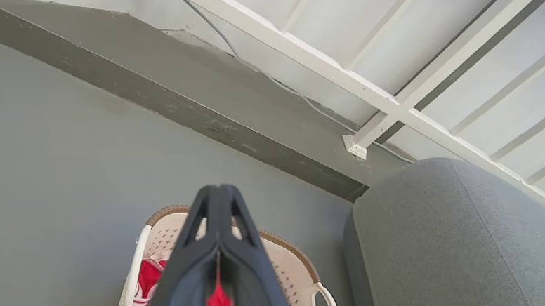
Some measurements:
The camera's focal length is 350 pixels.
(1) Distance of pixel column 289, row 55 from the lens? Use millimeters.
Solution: 873 millimeters
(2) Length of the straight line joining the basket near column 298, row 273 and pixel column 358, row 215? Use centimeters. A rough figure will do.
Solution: 27 centimeters
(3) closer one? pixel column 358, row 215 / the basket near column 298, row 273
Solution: The basket near column 298, row 273
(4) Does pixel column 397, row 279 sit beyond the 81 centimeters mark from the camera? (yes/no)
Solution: No
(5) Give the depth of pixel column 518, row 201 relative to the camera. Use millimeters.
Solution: 667 millimeters
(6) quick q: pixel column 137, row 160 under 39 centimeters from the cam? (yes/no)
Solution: No
